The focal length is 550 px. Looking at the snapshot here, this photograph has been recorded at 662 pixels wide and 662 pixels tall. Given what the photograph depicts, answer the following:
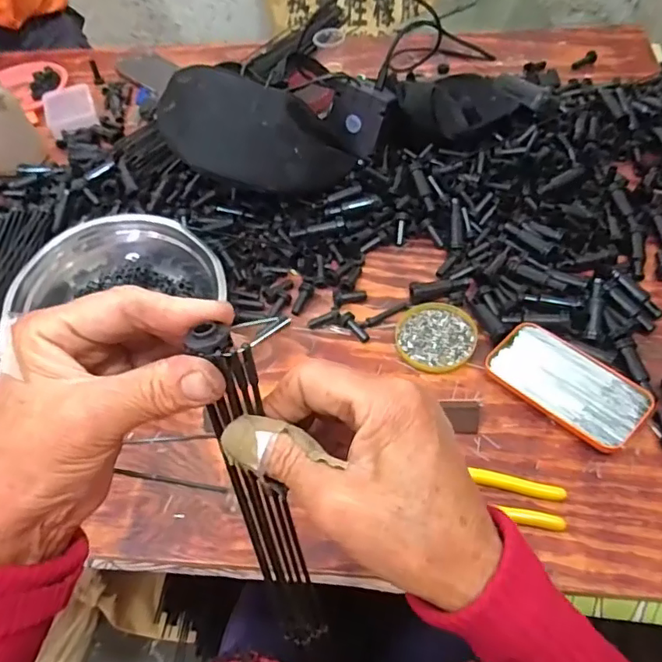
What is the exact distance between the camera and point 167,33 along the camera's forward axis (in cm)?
190.0

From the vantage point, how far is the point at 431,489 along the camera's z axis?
21.1cm

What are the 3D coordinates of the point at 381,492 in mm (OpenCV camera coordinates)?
(20, 63, 212)

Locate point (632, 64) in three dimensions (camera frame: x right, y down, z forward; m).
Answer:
(0.481, -0.422, 0.899)

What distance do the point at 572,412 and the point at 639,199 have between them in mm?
318

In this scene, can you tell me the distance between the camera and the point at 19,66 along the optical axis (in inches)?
42.61

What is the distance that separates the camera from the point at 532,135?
0.716m

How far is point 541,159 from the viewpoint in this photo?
0.697m

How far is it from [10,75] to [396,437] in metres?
1.154

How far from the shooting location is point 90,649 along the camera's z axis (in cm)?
111.3

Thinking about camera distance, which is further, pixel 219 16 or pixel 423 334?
pixel 219 16

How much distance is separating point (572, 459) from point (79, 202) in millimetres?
687

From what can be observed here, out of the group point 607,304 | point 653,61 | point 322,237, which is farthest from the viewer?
point 653,61

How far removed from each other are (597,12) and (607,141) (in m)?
1.289

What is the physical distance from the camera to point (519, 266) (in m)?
0.614

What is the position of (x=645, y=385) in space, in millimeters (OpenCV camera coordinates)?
(301, 52, 522)

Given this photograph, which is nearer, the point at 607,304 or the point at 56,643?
the point at 607,304

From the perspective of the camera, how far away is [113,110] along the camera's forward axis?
0.935 meters

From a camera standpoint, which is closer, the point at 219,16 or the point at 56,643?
the point at 56,643

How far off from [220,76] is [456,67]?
455 millimetres

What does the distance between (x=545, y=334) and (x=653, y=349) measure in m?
0.107

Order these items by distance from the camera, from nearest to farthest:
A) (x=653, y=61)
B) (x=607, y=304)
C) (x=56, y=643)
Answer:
(x=607, y=304), (x=653, y=61), (x=56, y=643)

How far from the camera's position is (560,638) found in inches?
8.11
